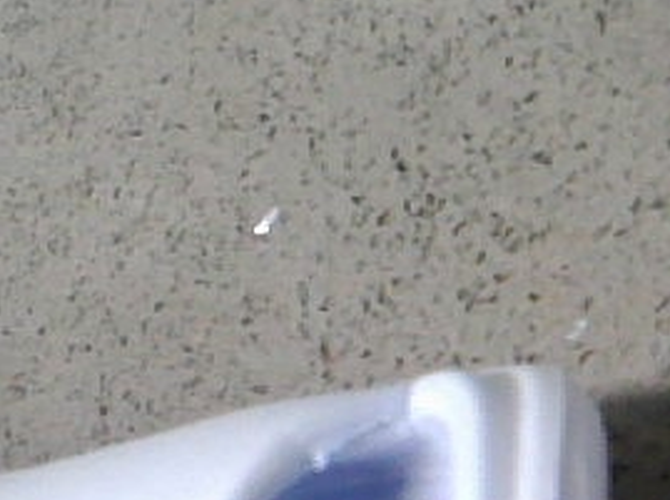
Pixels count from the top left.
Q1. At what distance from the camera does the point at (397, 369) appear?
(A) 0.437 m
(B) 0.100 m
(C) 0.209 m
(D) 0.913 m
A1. (C)

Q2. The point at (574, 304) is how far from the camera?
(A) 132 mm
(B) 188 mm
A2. (B)

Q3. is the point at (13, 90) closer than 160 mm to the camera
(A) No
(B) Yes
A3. (A)

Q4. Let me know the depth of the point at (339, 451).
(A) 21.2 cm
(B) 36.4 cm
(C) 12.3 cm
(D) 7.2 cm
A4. (C)

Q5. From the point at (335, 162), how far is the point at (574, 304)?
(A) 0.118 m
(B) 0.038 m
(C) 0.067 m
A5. (C)

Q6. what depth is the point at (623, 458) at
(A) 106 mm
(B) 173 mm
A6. (B)

